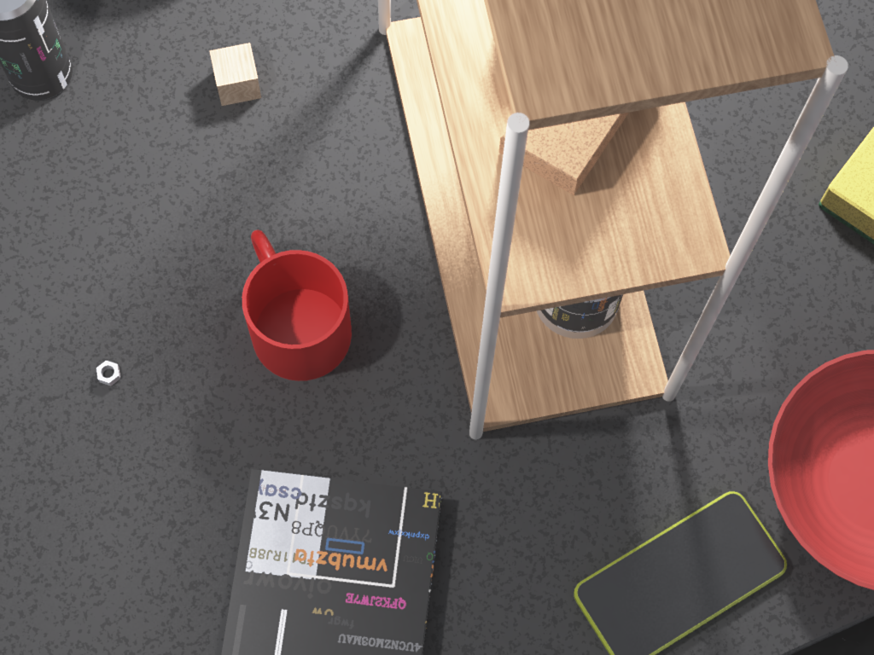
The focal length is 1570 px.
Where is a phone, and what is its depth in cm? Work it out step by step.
Position in the image: (680, 578)
Opposite edges: (596, 631), (763, 526)
Apparent size = sqrt((763 - 596)^2 + (631 - 526)^2) = 197 px
True size ≈ 15.1 cm
Depth = focal length * true size / apparent size = 1570 * 15.1 / 197 = 120.3 cm
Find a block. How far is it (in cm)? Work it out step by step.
Position in the image: (235, 74)
Opposite edges: (230, 47), (241, 101)
Apparent size = sqrt((241 - 230)^2 + (101 - 47)^2) = 55 px
True size ≈ 4.5 cm
Depth = focal length * true size / apparent size = 1570 * 4.5 / 55 = 128.5 cm
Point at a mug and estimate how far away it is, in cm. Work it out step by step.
Position in the image: (296, 312)
Opposite edges: (287, 378), (306, 251)
Apparent size = sqrt((306 - 287)^2 + (378 - 251)^2) = 128 px
True size ≈ 10.2 cm
Depth = focal length * true size / apparent size = 1570 * 10.2 / 128 = 125.1 cm
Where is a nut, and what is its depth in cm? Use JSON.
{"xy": [105, 367], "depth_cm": 122.0}
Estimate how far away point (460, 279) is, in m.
1.25
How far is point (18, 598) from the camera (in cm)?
116.4
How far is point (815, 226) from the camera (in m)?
1.28
